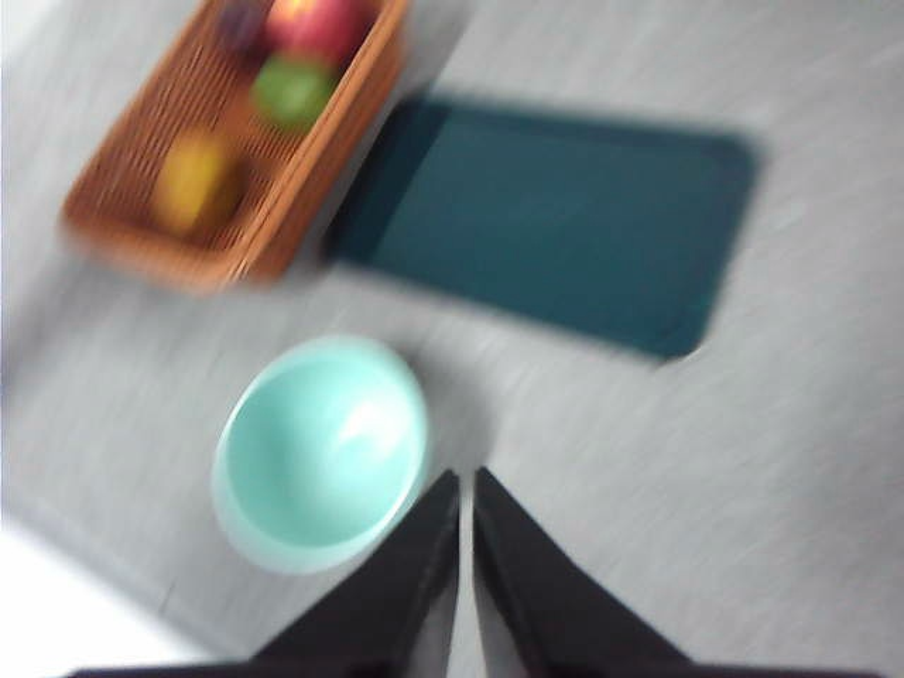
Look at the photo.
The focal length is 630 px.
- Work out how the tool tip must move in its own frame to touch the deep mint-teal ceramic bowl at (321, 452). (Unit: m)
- Shift 0.090 meters left, 0.140 meters down and 0.243 meters forward.
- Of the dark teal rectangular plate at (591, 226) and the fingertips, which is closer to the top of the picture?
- The dark teal rectangular plate at (591, 226) is closer to the top edge than the fingertips.
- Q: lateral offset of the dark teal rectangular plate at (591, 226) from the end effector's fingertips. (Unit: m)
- Should be 0.081 meters right.
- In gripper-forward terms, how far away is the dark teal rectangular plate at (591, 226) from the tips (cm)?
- 30.1 centimeters forward.
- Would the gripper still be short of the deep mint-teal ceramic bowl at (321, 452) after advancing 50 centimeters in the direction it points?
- no
